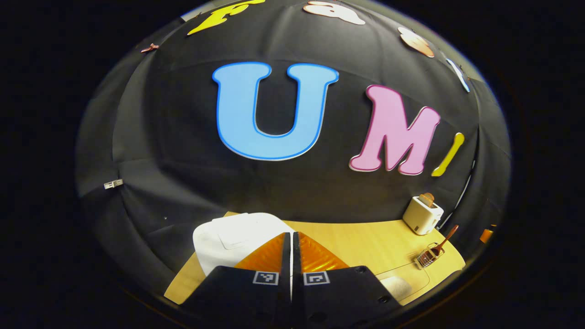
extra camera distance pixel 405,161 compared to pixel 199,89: 111 millimetres
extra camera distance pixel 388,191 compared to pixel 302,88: 182 millimetres
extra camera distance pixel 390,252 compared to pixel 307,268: 327 millimetres
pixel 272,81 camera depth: 311 millimetres
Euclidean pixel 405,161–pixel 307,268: 540 millimetres
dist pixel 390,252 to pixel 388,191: 303 millimetres
